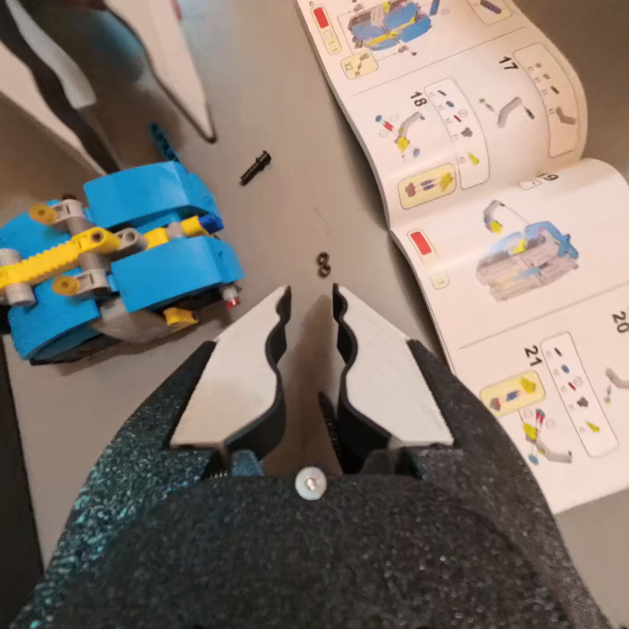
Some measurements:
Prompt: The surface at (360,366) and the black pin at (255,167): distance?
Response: About 152 mm.

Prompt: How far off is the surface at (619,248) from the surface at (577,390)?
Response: About 84 mm.

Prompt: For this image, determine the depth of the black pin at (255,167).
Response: About 171 mm.

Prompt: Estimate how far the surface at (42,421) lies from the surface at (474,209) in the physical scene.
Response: About 298 mm.

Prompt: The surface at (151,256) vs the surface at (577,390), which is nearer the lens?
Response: The surface at (151,256).

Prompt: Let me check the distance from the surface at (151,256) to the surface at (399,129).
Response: About 155 mm.

